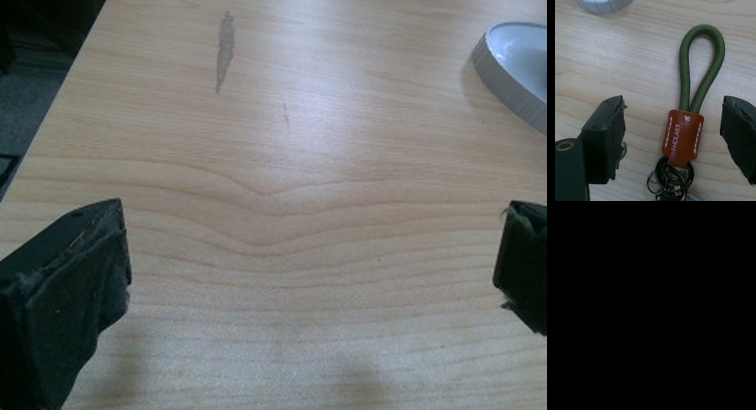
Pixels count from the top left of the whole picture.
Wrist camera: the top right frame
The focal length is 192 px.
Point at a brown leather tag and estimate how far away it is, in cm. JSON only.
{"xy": [683, 137], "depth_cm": 13.1}
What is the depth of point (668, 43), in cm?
14.6
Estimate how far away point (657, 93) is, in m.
0.14
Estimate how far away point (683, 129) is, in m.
0.13
